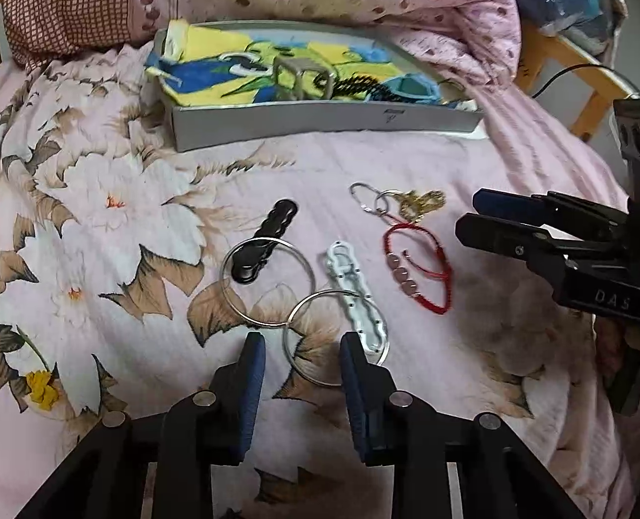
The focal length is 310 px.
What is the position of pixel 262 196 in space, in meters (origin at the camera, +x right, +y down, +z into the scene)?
(-0.033, -0.037, 0.172)

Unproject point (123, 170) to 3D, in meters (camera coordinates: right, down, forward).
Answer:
(-0.126, -0.058, 0.161)

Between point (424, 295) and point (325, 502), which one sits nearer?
point (325, 502)

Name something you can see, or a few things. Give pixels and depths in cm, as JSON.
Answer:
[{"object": "white hair clip", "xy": [355, 297], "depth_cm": 14.6}, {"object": "black hair clip", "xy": [266, 240], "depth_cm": 15.1}]

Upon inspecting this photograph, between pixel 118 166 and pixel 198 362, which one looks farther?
pixel 118 166

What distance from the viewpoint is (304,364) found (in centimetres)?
12.0

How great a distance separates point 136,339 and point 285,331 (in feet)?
0.209

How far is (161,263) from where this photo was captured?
133 millimetres

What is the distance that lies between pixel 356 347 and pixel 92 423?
0.111 m

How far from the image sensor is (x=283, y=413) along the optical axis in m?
0.105

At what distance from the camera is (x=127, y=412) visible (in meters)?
0.089

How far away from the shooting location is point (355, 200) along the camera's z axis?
0.619 feet

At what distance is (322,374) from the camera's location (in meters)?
0.118

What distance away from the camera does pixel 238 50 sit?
31.1cm

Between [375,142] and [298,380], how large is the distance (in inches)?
7.83

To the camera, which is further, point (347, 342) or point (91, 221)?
point (91, 221)

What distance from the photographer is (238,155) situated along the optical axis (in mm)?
191

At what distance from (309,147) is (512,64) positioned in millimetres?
528
